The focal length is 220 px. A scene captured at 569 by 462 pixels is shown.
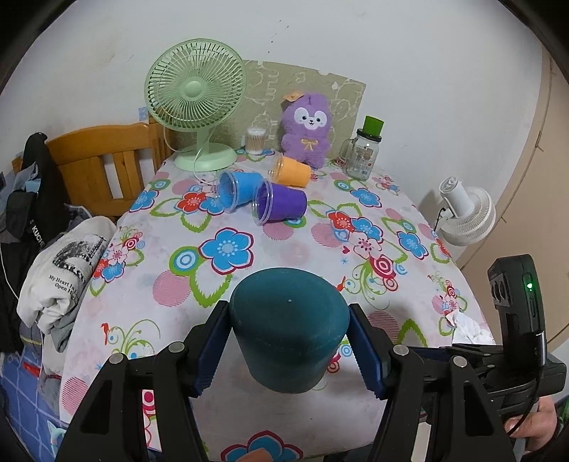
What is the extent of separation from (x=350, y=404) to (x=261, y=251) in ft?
0.81

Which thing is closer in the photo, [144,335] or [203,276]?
[144,335]

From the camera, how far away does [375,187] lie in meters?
0.58

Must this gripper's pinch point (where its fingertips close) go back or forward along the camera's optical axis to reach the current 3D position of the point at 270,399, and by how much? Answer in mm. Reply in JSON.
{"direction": "forward", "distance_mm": 57}

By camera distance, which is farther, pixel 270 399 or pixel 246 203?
pixel 246 203

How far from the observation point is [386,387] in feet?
0.20

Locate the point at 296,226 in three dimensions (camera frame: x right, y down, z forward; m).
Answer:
(0.018, -0.039, 0.391)

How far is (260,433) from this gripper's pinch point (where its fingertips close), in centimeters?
15.5

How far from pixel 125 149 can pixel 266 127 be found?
1.533ft

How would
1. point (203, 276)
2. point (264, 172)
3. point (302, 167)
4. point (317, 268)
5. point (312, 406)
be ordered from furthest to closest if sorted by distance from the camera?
point (264, 172)
point (302, 167)
point (317, 268)
point (203, 276)
point (312, 406)

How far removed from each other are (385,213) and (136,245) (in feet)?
1.72

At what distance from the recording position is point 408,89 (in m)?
0.50

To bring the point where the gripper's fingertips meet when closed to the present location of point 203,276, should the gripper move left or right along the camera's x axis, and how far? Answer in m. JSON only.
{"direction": "left", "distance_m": 0.114}

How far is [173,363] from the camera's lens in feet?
0.21

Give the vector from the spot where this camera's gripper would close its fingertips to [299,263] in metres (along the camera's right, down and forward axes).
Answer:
(0.019, -0.010, 0.198)

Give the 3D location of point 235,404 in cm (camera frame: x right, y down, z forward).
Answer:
(-5.2, 16.0, 17.8)

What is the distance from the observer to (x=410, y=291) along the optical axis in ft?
1.05

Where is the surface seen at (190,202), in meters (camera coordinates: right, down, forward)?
(-0.188, -0.089, 0.396)

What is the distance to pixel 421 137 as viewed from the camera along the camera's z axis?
24.77 inches

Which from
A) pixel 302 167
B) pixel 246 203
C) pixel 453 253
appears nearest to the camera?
pixel 246 203

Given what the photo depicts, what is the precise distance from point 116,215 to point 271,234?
71.9cm

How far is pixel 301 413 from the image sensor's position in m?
0.18

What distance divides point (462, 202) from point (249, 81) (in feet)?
2.76

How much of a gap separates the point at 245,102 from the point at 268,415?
27.35 inches

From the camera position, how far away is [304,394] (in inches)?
7.72

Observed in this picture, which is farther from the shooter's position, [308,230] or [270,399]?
[308,230]

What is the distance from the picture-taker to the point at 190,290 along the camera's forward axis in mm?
265
